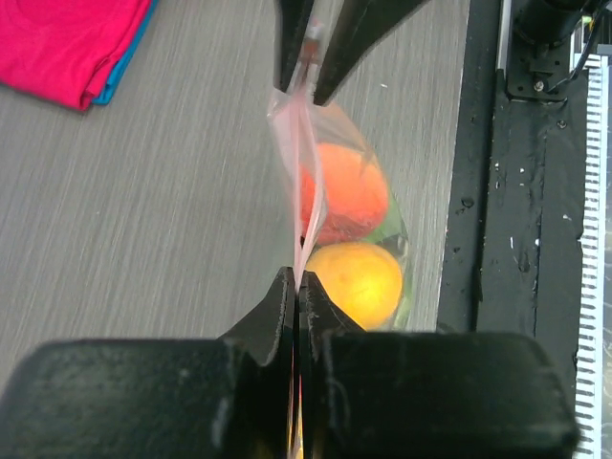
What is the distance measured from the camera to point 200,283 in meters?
0.45

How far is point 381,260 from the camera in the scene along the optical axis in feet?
0.73

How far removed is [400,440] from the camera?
0.03 m

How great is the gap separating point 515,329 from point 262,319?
39.3 centimetres

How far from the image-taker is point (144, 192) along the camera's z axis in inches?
18.96

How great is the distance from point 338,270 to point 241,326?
130 mm

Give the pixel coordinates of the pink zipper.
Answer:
(295, 172)

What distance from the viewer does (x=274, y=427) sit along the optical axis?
0.06 m

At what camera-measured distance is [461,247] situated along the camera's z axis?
432 mm

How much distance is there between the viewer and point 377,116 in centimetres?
47.2

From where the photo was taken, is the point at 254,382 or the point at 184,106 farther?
the point at 184,106

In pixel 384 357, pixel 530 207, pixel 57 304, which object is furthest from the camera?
pixel 57 304

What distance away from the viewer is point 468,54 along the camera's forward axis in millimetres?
487

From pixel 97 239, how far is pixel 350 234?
380 millimetres

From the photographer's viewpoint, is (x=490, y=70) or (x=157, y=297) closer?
(x=157, y=297)

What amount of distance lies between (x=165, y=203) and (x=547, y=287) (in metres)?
0.46

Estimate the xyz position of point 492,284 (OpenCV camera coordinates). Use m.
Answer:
(0.205, 0.058, 0.411)

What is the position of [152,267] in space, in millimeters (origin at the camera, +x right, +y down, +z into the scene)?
(-189, 44, 458)
